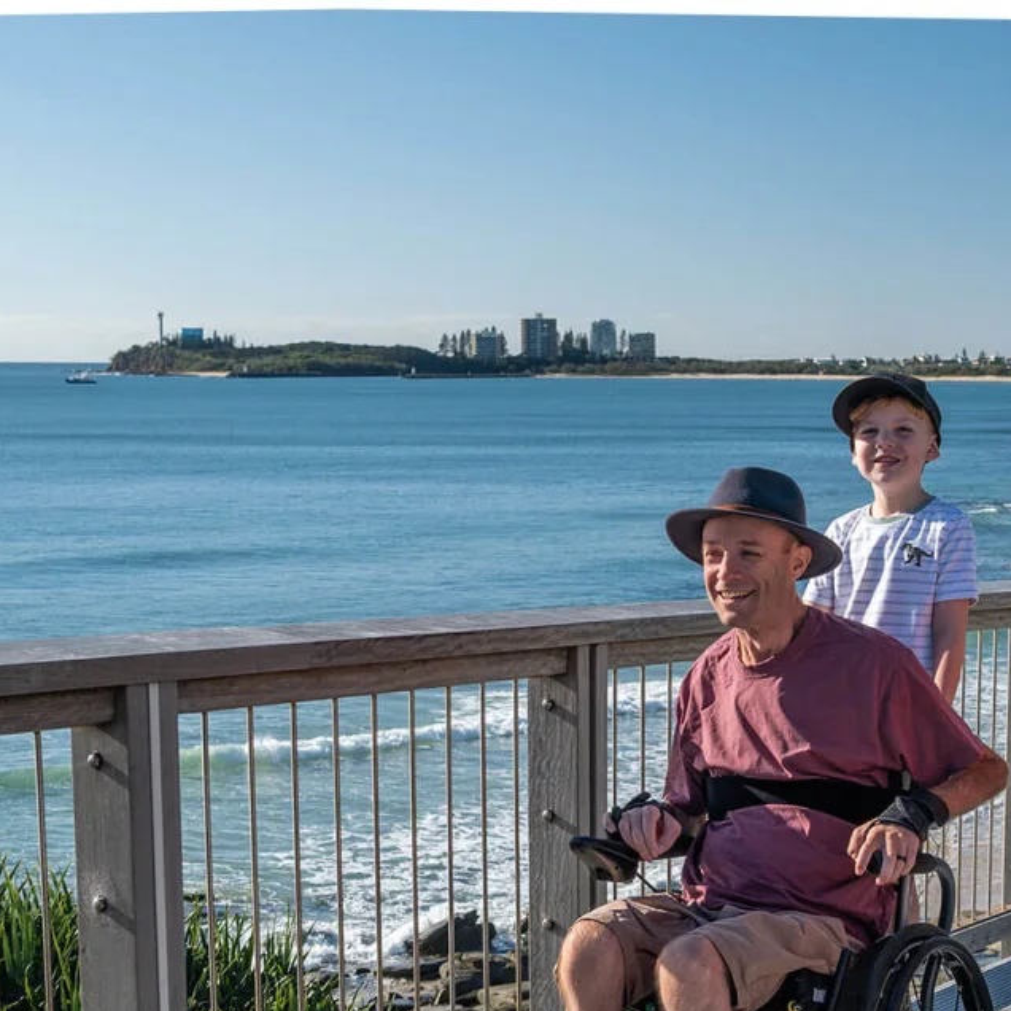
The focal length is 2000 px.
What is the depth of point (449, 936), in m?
9.555
